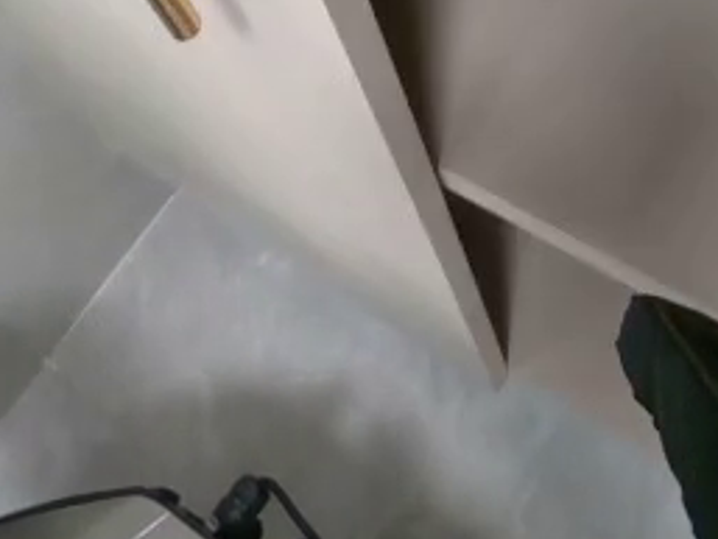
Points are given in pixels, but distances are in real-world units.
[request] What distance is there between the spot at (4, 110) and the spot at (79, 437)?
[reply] 34.7 centimetres
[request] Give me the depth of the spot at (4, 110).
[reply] 76.7 centimetres
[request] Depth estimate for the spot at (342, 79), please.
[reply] 36.5 centimetres
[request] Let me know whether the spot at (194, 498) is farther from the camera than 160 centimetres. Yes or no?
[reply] no
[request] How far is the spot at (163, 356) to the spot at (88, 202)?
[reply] 17.4 centimetres
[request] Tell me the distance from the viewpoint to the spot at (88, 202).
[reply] 89.6 centimetres
